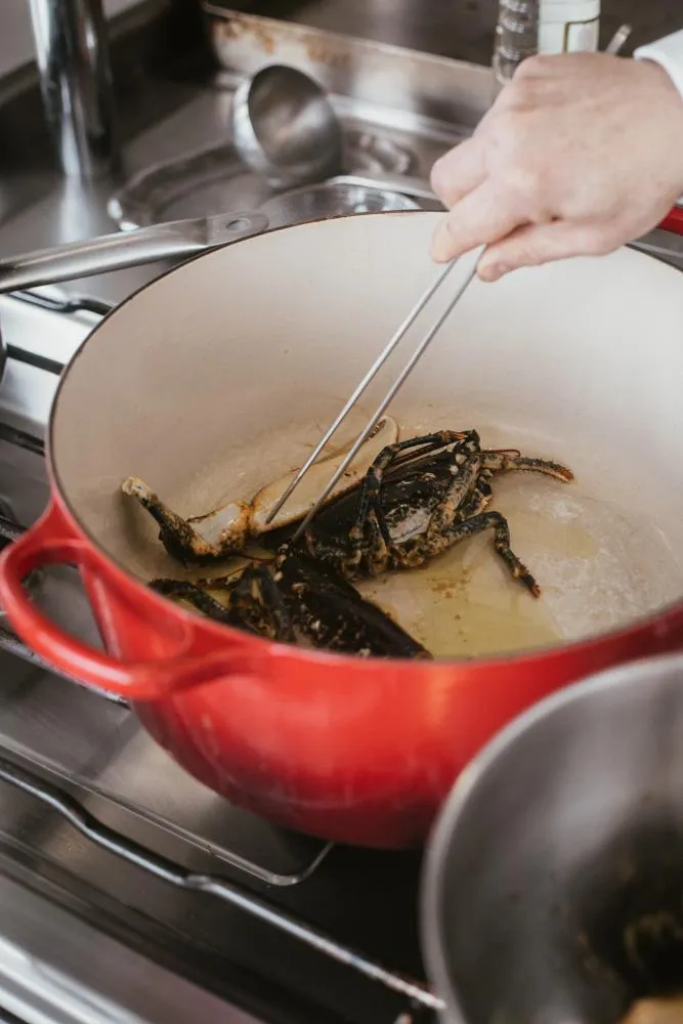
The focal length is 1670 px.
Range to the metal tongs?
a: 90cm b: 197cm
a
